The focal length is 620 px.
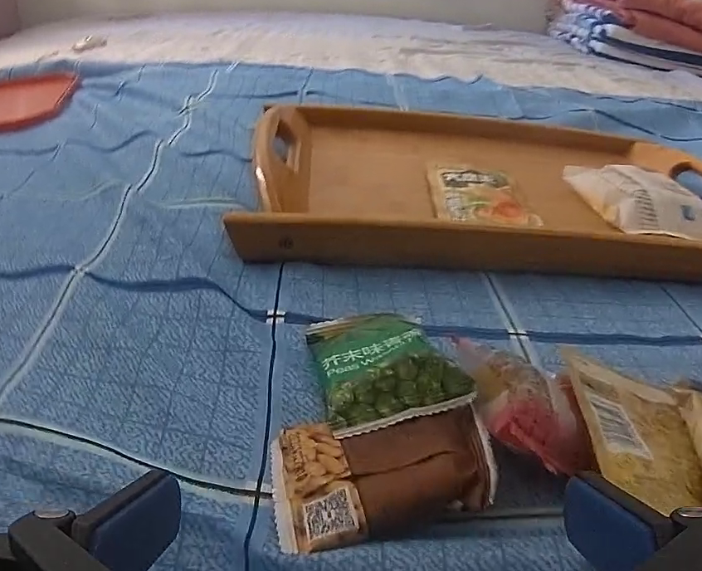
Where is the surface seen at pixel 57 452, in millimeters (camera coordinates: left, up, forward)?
(99, -55, 187)

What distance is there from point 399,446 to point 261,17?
1473mm

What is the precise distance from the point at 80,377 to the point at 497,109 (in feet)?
1.888

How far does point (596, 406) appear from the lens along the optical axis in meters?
0.208

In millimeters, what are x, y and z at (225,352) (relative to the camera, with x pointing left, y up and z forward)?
(51, -26, 246)

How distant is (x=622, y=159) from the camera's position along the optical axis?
54.3cm

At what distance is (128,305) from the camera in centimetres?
26.8

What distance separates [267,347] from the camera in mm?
251

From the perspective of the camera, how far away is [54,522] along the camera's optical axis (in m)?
0.088

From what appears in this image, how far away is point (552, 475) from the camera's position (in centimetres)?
19.8

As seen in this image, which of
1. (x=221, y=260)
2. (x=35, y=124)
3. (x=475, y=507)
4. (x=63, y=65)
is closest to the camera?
(x=475, y=507)

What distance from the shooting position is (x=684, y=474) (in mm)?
187

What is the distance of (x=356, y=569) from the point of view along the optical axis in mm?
154

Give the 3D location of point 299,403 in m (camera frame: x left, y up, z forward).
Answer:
(0.019, -0.043, 0.223)

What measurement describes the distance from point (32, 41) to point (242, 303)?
4.220 ft

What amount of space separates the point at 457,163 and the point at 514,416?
32.2 cm

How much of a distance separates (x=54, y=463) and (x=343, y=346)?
0.382ft

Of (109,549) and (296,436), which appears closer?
(109,549)

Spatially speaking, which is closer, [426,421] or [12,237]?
[426,421]

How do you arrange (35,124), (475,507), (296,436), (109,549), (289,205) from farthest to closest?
(35,124)
(289,205)
(296,436)
(475,507)
(109,549)

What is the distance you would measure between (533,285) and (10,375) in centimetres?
25.8

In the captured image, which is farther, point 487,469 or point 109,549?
point 487,469

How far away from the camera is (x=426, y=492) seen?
0.169 meters
